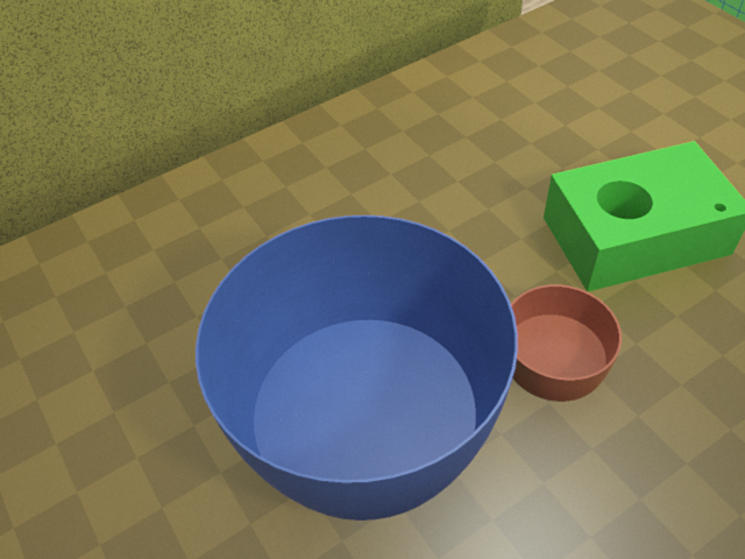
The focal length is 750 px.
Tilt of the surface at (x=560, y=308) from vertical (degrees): 8
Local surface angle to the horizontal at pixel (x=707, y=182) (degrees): 0
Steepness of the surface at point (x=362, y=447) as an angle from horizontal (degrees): 0
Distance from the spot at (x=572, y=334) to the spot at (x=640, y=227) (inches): 3.8
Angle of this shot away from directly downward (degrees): 39
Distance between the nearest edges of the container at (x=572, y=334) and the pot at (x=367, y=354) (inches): 0.7
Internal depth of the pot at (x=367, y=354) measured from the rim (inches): 3.8
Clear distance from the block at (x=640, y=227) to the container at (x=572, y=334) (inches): 1.1
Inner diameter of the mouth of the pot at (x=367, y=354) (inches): 7.6
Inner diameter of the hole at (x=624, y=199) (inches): 1.7
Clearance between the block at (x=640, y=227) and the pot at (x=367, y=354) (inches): 4.4
